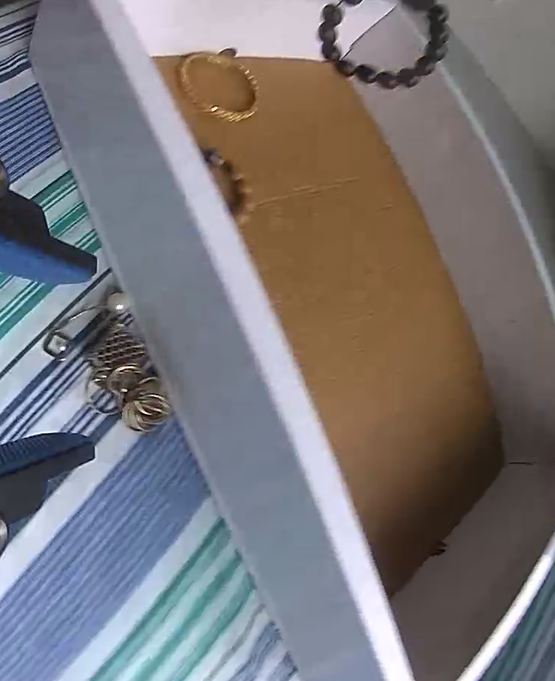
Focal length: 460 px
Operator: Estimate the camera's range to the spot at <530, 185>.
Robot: 25.6 inches.
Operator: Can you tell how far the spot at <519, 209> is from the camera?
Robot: 13.1 inches.
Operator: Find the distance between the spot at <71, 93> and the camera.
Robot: 7.6 inches.
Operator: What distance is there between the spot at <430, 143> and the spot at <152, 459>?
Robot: 13.4 inches.
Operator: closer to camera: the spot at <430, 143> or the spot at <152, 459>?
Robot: The spot at <152, 459>.
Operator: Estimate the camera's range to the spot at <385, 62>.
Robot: 14.1 inches.
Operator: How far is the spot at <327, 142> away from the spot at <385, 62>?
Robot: 4.4 inches.
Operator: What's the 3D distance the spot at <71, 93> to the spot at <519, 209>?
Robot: 13.1 inches.
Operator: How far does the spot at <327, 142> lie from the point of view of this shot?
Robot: 13.7 inches.
